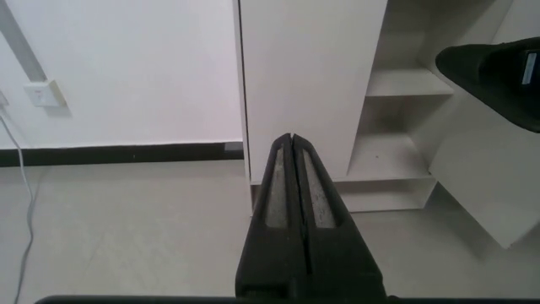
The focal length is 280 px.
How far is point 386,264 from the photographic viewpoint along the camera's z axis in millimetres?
616

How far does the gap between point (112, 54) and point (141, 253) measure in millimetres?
468

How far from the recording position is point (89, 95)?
0.70 m

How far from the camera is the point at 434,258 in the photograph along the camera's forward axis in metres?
0.63

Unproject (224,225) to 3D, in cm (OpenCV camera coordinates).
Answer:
(-10.9, 16.9, 67.4)

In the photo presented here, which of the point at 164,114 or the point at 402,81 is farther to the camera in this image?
the point at 164,114

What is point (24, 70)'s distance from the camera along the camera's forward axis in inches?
25.41

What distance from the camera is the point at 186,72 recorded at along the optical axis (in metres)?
0.68

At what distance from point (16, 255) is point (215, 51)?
2.129 feet

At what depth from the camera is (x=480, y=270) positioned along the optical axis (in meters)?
0.61

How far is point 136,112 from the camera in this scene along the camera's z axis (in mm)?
733

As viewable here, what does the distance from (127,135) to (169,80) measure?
0.21 meters

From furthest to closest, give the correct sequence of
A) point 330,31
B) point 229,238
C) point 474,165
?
point 229,238
point 474,165
point 330,31

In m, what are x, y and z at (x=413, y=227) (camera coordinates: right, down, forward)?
(0.364, 0.181, 0.688)

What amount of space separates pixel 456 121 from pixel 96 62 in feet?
2.66

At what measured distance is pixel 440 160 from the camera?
606 millimetres

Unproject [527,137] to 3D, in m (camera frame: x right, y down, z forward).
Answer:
(0.400, -0.029, 0.418)

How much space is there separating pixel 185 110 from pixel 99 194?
324mm

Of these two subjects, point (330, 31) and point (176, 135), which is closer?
point (330, 31)

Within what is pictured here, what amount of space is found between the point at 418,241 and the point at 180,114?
2.247ft

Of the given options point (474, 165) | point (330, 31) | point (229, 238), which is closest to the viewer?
point (330, 31)

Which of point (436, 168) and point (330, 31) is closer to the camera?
point (330, 31)

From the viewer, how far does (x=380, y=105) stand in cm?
77.1
